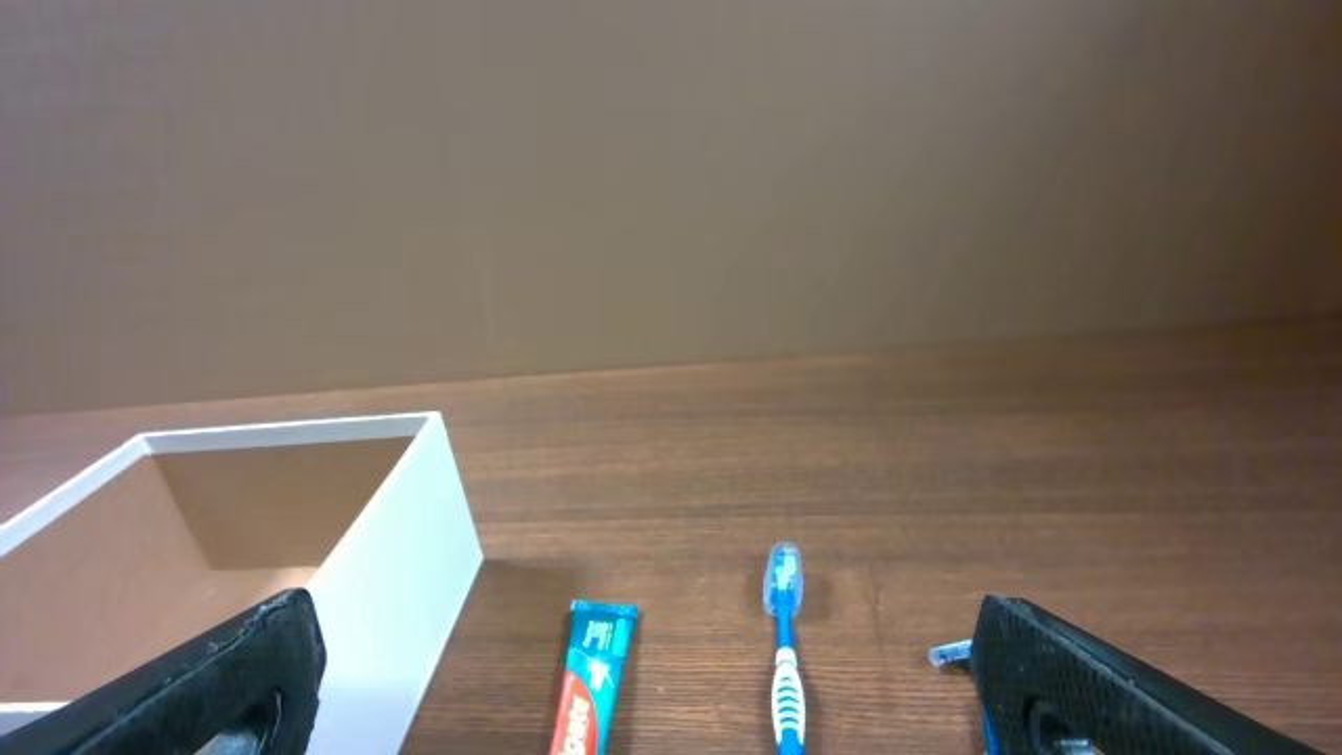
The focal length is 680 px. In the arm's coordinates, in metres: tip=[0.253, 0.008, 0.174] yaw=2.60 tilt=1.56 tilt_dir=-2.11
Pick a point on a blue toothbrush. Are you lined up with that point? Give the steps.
Blue toothbrush: pixel (783, 655)
Going straight down, the gripper lands: below the image
Error right in the image ≈ 0.033 m
Error up in the image ≈ 0.153 m
Image right, in the arm's axes = (cos(yaw), sin(yaw)) = (cos(2.60), sin(2.60)) = (-0.857, 0.516)
Image up, in the arm's axes = (-sin(yaw), cos(yaw)) = (-0.516, -0.857)
Move = error right * image right + error up * image up = 0.033 * (-0.857, 0.516) + 0.153 * (-0.516, -0.857) = (-0.107, -0.114) m
New position = tip + move = (0.253, 0.008) + (-0.107, -0.114) = (0.146, -0.106) m
Distance to move = sqrt((-0.107)^2 + (-0.114)^2) = 0.156 m
Lined up (within 0.02 m)? 0.156 >= 0.02, so no
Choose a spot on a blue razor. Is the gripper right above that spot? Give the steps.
Blue razor: pixel (948, 659)
Going straight down, the gripper lands: below the image
Error right in the image ≈ 0.106 m
Error up in the image ≈ 0.150 m
Image right, in the arm's axes = (cos(yaw), sin(yaw)) = (cos(2.60), sin(2.60)) = (-0.857, 0.516)
Image up, in the arm's axes = (-sin(yaw), cos(yaw)) = (-0.516, -0.857)
Move = error right * image right + error up * image up = 0.106 * (-0.857, 0.516) + 0.150 * (-0.516, -0.857) = (-0.168, -0.074) m
New position = tip + move = (0.253, 0.008) + (-0.168, -0.074) = (0.085, -0.066) m
Distance to move = sqrt((-0.168)^2 + (-0.074)^2) = 0.184 m
Lined up (within 0.02 m)? 0.184 >= 0.02, so no
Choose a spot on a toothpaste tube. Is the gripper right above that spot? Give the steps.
Toothpaste tube: pixel (592, 676)
Going straight down, the gripper lands: below the image
Error right in the image ≈ -0.052 m
Error up in the image ≈ 0.143 m
Image right, in the arm's axes = (cos(yaw), sin(yaw)) = (cos(2.60), sin(2.60)) = (-0.857, 0.516)
Image up, in the arm's axes = (-sin(yaw), cos(yaw)) = (-0.516, -0.857)
Move = error right * image right + error up * image up = -0.052 * (-0.857, 0.516) + 0.143 * (-0.516, -0.857) = (-0.029, -0.149) m
New position = tip + move = (0.253, 0.008) + (-0.029, -0.149) = (0.224, -0.141) m
Distance to move = sqrt((-0.029)^2 + (-0.149)^2) = 0.152 m
Lined up (within 0.02 m)? 0.152 >= 0.02, so no
